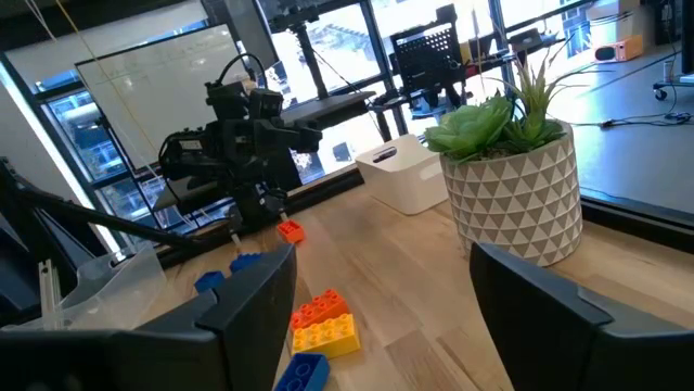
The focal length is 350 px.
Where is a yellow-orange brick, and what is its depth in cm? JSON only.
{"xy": [329, 338], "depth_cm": 33.7}
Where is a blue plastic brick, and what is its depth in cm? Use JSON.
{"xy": [311, 375], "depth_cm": 30.0}
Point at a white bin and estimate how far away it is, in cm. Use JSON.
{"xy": [401, 174], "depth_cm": 53.5}
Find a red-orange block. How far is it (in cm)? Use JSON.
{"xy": [326, 307], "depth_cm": 38.4}
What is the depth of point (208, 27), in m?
2.618
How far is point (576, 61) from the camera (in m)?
3.899
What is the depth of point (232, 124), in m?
0.606
